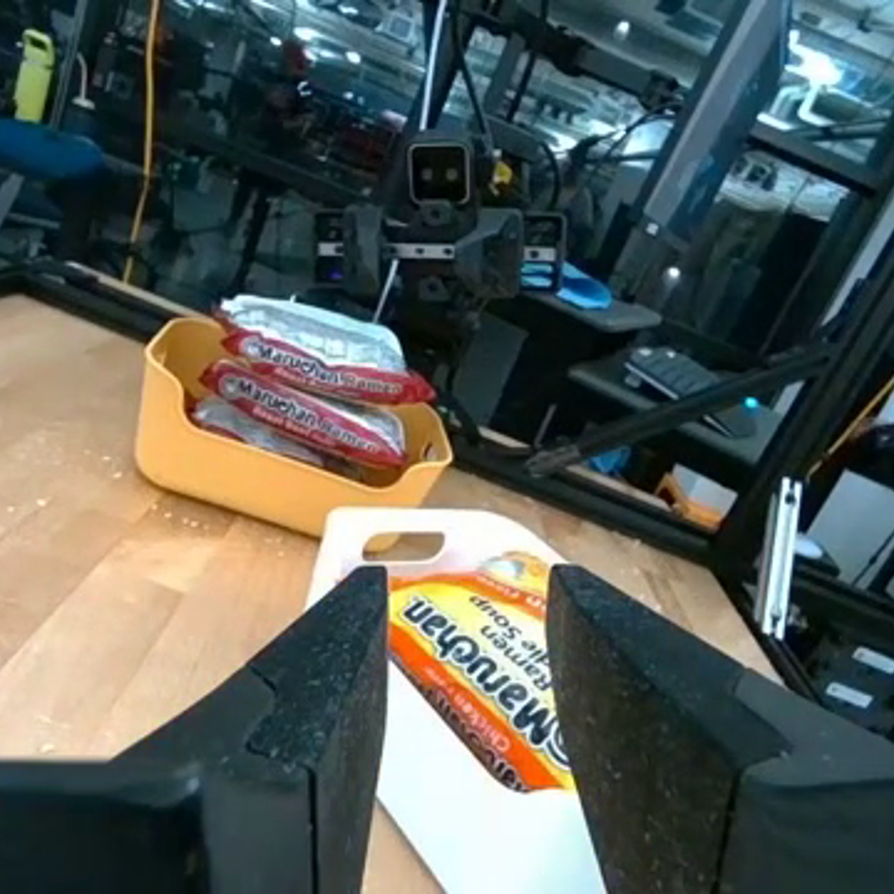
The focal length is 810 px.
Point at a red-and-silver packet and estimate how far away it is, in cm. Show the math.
Position in the image: (324, 351)
Opposite edges: (227, 327), (422, 378)
Size in the image = sqrt((422 - 227)**2 + (378 - 327)**2) = 202 px
Real size ~ 13.0 cm
Depth = focal length * real size / size in the image = 810 * 13.0 / 202 = 52.1 cm
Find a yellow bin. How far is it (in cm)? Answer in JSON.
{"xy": [197, 463], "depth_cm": 49.5}
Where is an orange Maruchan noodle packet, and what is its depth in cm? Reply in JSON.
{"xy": [468, 644], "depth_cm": 33.0}
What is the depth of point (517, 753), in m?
0.295
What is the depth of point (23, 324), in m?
0.676
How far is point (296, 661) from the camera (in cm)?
7.5
